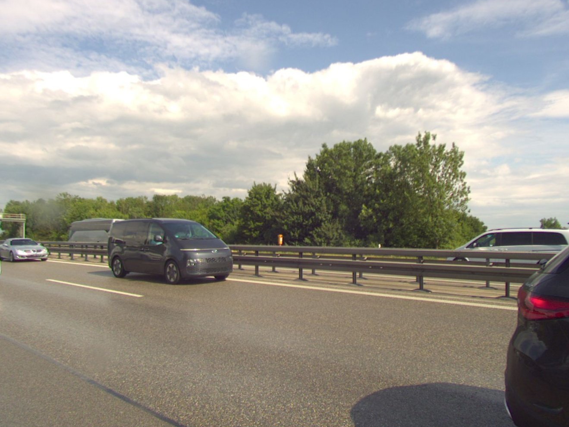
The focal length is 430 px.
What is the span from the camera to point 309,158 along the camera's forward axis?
50.4m

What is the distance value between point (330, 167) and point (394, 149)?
31.2 feet

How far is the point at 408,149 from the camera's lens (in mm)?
41166

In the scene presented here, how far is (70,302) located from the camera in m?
9.42

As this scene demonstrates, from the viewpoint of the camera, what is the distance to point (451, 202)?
37427 millimetres

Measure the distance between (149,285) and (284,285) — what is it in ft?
13.2

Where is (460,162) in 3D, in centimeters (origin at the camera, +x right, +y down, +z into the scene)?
(1550, -438, 3792)

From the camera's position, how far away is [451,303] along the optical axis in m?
8.65

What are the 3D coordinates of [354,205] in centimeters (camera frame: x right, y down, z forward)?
(753, -87, 4628)

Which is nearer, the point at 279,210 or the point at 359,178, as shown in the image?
the point at 359,178

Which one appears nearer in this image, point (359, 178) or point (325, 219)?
point (359, 178)

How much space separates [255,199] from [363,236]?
1378 centimetres

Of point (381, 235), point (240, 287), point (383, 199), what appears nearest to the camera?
point (240, 287)

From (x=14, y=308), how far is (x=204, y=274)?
5.19 meters

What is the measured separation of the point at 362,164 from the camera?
45977 mm

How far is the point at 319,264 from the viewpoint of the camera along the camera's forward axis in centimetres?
1269

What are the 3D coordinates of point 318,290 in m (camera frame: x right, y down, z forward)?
(0.85, 1.89, 10.81)

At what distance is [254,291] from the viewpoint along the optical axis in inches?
428

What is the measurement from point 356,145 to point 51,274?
34354 millimetres

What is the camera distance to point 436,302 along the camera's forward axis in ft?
28.7

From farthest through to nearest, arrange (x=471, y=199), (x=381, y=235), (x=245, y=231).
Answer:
(x=245, y=231), (x=381, y=235), (x=471, y=199)

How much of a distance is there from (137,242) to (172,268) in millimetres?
2120

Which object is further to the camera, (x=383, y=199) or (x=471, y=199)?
(x=383, y=199)
